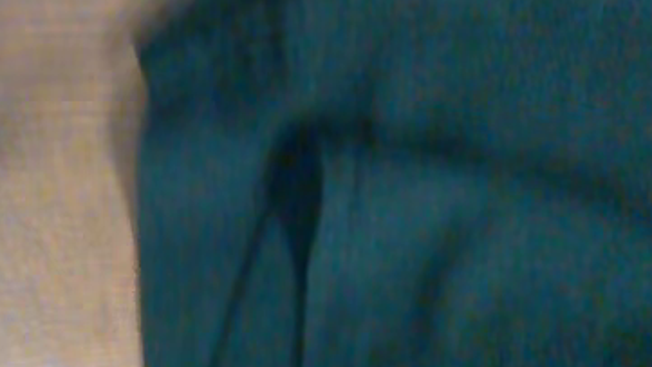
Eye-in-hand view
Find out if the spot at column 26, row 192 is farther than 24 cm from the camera No
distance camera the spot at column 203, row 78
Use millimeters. 185 mm
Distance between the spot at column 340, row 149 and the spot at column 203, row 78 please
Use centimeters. 5 cm
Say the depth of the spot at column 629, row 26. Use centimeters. 22 cm
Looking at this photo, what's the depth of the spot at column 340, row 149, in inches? 8 in
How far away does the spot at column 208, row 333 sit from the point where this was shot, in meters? 0.18 m
